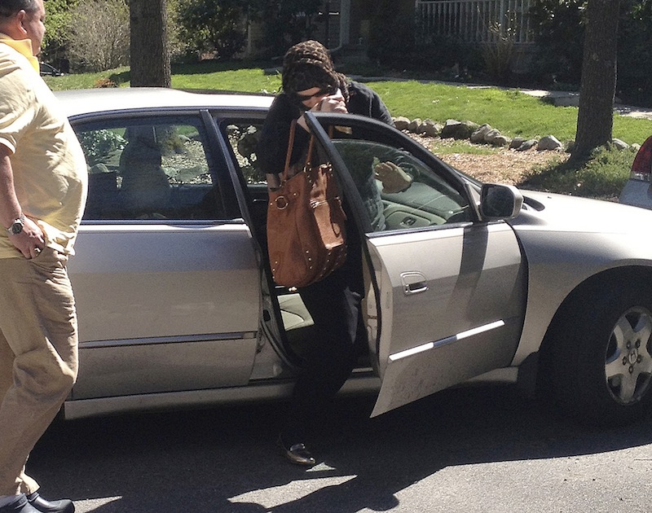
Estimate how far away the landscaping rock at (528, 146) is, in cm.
1235.2
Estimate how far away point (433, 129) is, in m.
13.586
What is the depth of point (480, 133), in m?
12.844
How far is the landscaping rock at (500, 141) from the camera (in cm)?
1261.7
